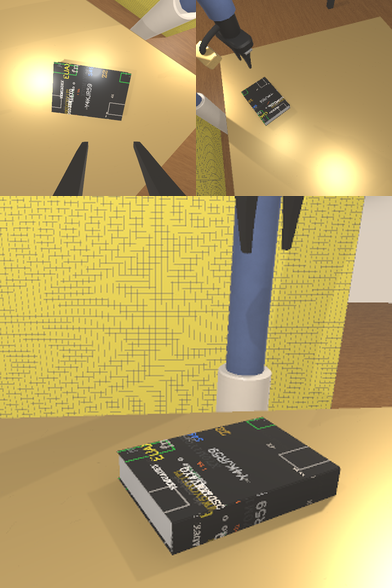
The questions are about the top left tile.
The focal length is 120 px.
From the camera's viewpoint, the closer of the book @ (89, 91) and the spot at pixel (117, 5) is the book @ (89, 91).
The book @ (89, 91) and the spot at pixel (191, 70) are 44.1 inches apart.
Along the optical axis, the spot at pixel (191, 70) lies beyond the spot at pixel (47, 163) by 24.5 inches.
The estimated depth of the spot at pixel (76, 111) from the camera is 13.2 inches.
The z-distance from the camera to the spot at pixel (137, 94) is 14.1 inches.
